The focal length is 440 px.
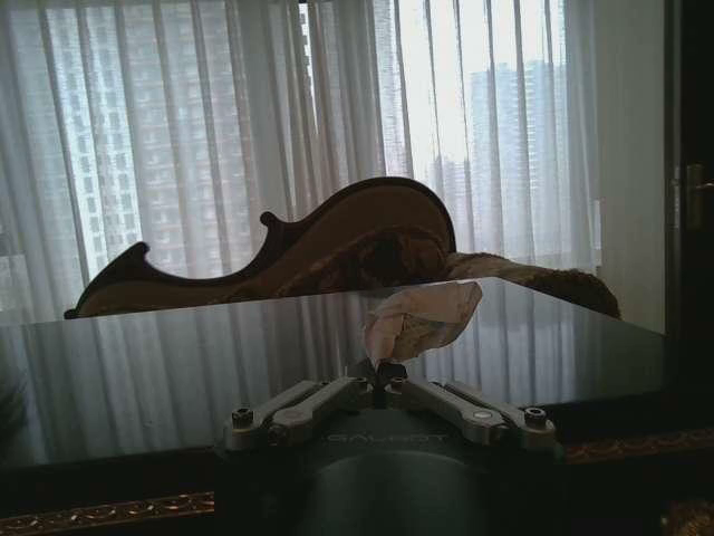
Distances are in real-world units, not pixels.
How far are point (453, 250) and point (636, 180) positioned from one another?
2.735ft

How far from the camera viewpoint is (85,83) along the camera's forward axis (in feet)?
7.47

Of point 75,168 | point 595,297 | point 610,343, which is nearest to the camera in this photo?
point 610,343

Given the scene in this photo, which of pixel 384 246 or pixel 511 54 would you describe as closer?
pixel 384 246

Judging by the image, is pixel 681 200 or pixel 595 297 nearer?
pixel 595 297

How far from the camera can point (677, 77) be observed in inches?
61.68

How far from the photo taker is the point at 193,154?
2.37 m

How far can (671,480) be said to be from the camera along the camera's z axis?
0.27 m

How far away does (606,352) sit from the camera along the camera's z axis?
13.86 inches

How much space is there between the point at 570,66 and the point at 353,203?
1705 mm

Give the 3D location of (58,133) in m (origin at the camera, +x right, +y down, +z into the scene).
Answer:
(-1.560, -0.725, 2.295)

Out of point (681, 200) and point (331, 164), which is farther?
point (331, 164)

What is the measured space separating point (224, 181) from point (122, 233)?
62.9 cm

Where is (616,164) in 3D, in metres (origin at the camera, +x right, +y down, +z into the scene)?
(1.194, -0.476, 1.955)

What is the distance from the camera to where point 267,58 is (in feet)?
7.76

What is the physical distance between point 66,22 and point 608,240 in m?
2.94

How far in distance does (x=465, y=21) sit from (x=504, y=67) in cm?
33.9

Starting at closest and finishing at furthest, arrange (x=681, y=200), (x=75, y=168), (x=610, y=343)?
1. (x=610, y=343)
2. (x=681, y=200)
3. (x=75, y=168)

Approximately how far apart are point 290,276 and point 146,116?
1.31 m

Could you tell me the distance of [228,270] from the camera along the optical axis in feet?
7.99

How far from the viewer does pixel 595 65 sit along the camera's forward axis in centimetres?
202.5

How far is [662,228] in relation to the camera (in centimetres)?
173.3

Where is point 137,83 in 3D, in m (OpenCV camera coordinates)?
(-1.142, -0.995, 2.304)
